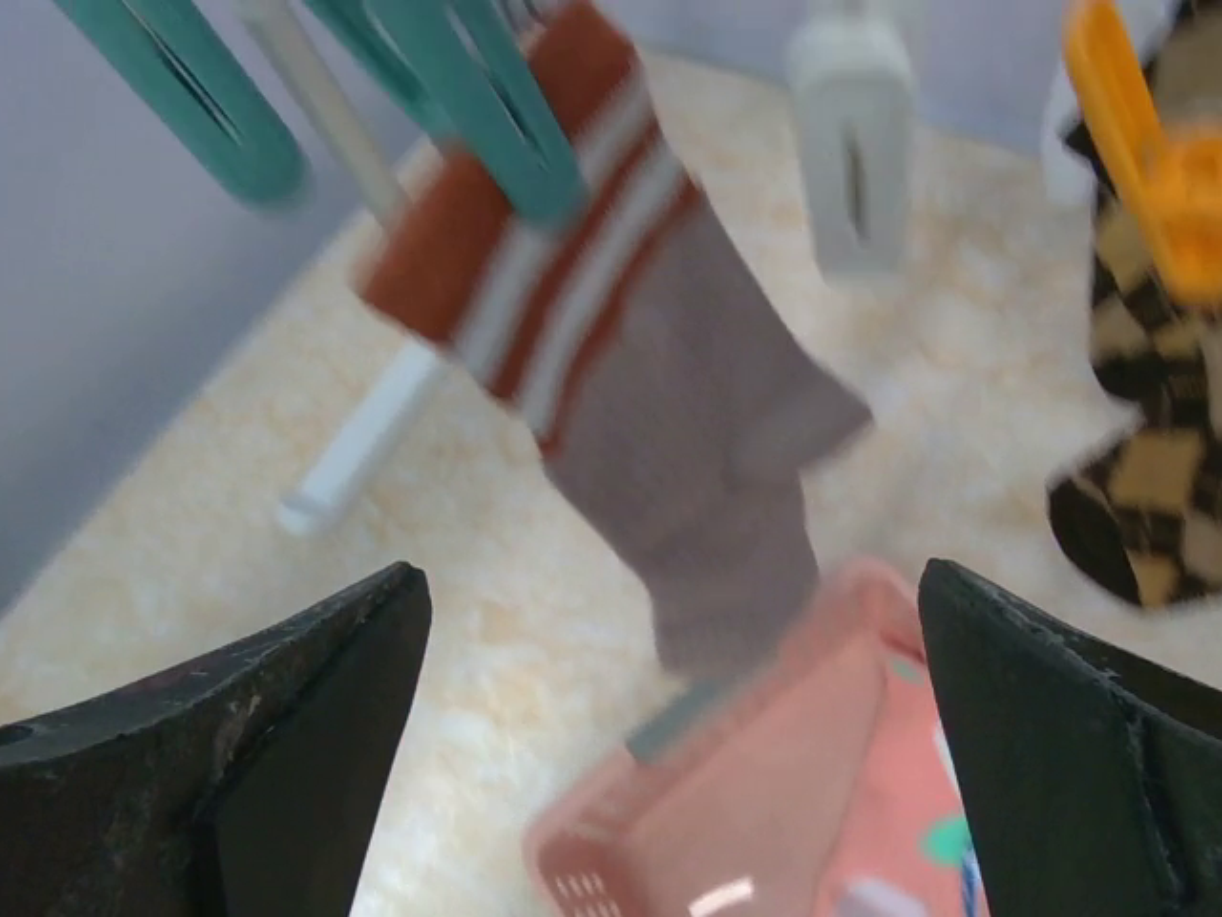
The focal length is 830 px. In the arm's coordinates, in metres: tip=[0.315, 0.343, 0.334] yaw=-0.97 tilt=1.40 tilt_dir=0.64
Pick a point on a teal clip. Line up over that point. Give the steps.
Teal clip: pixel (466, 94)
Spot straight below the gripper: (792, 809)
Gap right in the picture ≈ -0.020 m
Gap up in the picture ≈ 0.054 m
Picture right, in the arm's axes = (cos(yaw), sin(yaw)) = (cos(-0.97), sin(-0.97)) = (0.565, -0.825)
Picture up, in the arm's axes = (-sin(yaw), cos(yaw)) = (0.825, 0.565)
Move = gap right × picture right + gap up × picture up = -0.020 × (0.565, -0.825) + 0.054 × (0.825, 0.565) = (0.033, 0.047) m
Goal = tip + move = (0.315, 0.343) + (0.033, 0.047) = (0.348, 0.390) m
Distance to move = √(0.033² + 0.047²) = 0.057 m
Lined up to begin with (within 0.02 m)? 0.057 ≥ 0.02, so no
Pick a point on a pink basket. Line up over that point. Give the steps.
Pink basket: pixel (709, 807)
Spot straight below the gripper: (792, 809)
Gap right in the picture ≈ -0.042 m
Gap up in the picture ≈ 0.002 m
Picture right, in the arm's axes = (cos(yaw), sin(yaw)) = (cos(-0.97), sin(-0.97)) = (0.565, -0.825)
Picture up, in the arm's axes = (-sin(yaw), cos(yaw)) = (0.825, 0.565)
Move = gap right × picture right + gap up × picture up = -0.042 × (0.565, -0.825) + 0.002 × (0.825, 0.565) = (-0.022, 0.036) m
Goal = tip + move = (0.315, 0.343) + (-0.022, 0.036) = (0.293, 0.379) m
Distance to move = √((-0.022)² + 0.036²) = 0.042 m
Lined up to begin with (within 0.02 m)? 0.042 ≥ 0.02, so no
